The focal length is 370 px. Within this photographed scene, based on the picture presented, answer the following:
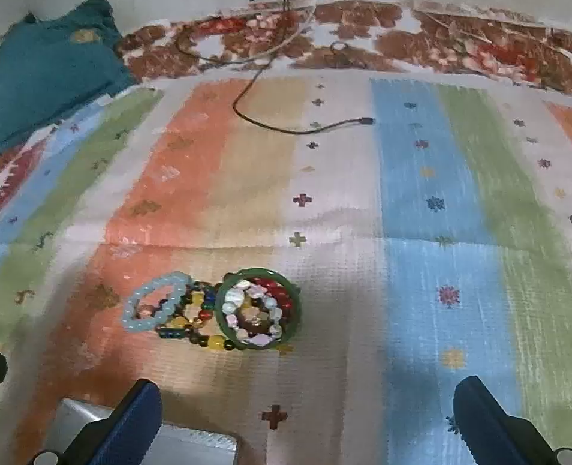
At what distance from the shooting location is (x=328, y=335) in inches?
11.21

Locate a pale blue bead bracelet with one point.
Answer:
(154, 303)

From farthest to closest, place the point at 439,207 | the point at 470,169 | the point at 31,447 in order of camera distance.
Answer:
the point at 470,169 → the point at 439,207 → the point at 31,447

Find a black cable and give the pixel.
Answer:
(299, 132)

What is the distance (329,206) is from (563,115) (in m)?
0.511

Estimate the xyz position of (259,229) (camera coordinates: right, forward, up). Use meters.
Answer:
(-0.026, 0.375, 0.003)

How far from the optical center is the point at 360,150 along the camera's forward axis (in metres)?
0.451

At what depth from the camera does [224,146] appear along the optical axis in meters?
0.493

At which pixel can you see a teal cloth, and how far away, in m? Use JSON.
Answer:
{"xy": [51, 66], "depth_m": 0.706}

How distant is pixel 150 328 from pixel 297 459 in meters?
0.172

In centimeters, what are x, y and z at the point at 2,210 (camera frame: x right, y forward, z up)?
(-48.5, 49.3, 5.8)

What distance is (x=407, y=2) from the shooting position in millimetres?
761

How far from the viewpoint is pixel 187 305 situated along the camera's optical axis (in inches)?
12.80

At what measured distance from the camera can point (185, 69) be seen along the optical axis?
2.406 feet

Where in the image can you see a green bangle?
[262, 310]

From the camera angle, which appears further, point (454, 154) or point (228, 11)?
point (228, 11)

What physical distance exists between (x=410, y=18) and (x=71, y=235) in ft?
2.658

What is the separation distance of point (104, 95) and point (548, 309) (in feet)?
2.808

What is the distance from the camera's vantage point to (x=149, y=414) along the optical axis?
0.314ft

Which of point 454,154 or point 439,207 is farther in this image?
point 454,154

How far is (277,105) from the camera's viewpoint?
55.2 centimetres
